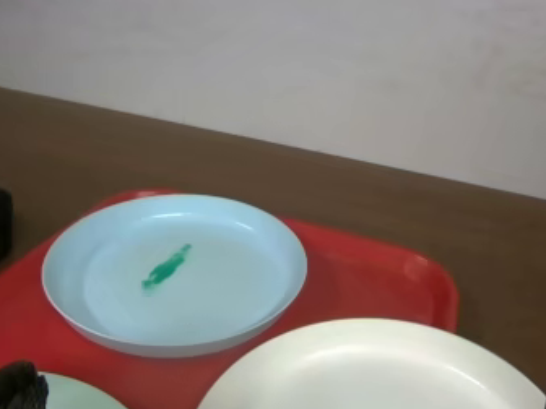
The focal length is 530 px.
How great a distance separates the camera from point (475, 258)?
46.3cm

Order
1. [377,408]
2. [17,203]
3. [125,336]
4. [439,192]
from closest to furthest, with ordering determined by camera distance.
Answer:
1. [377,408]
2. [125,336]
3. [17,203]
4. [439,192]

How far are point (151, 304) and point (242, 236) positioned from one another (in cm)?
10.8

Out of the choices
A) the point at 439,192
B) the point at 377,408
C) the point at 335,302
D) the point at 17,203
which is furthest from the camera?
the point at 439,192

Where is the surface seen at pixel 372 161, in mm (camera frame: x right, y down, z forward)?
(121, -52, 631)

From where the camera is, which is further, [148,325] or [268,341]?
[148,325]

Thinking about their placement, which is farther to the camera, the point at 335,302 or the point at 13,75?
the point at 13,75

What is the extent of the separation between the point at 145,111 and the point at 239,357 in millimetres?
452

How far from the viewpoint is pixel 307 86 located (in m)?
0.619

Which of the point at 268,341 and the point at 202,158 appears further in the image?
the point at 202,158

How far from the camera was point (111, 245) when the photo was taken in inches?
16.93

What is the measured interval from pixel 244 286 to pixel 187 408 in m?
0.115

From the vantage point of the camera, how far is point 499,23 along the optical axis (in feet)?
1.708

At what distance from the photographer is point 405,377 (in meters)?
0.320

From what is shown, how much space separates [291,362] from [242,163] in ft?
1.040

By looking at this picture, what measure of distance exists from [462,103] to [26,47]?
0.566 m

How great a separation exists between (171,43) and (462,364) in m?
0.505

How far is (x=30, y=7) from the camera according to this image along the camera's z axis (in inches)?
27.08

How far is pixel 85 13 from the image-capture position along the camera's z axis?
66.8 centimetres

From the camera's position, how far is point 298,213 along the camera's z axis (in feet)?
1.670

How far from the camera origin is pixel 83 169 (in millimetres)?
557

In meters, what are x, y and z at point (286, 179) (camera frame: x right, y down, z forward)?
(0.016, -0.027, 0.571)

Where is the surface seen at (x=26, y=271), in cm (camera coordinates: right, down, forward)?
(-17.6, 4.8, 38.5)
